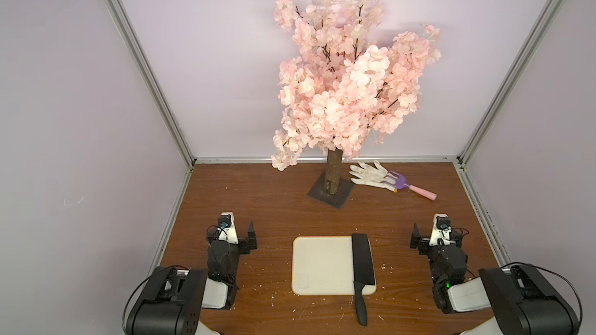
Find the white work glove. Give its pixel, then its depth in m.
(362, 172), 1.187 m
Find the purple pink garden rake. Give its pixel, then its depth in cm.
(401, 183), 113.6 cm
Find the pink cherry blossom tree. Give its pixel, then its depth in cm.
(340, 89), 61.7 cm
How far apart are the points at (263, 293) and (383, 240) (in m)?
0.433
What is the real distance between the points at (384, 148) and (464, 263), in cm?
67.4
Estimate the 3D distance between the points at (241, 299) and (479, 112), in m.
1.071
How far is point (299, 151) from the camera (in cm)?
77.7
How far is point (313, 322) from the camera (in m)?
0.826
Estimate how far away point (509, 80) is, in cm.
95.1
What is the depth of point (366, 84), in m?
0.533
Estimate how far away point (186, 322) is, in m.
0.458
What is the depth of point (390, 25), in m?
0.831
